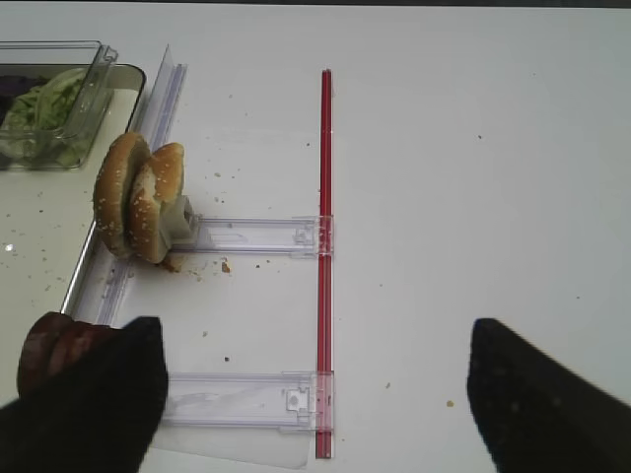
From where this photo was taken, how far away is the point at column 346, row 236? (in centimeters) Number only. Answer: 38.7
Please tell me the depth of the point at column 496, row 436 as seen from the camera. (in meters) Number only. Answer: 0.102
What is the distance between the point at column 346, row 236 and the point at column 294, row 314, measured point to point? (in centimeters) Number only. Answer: 7.7
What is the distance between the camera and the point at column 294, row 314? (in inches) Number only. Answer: 13.9
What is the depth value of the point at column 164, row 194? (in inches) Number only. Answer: 12.6
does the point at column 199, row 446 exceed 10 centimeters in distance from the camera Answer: yes
